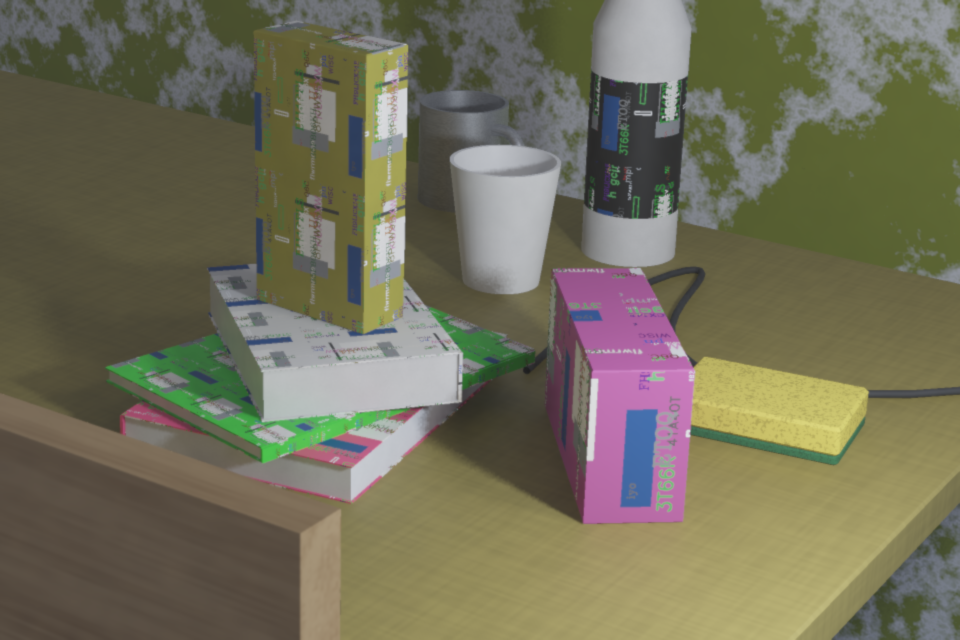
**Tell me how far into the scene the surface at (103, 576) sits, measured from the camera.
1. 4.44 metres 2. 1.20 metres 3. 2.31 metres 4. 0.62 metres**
4

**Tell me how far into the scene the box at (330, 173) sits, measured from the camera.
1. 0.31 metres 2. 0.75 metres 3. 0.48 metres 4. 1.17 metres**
4

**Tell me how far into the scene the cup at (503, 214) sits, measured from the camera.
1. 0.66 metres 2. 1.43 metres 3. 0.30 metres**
2

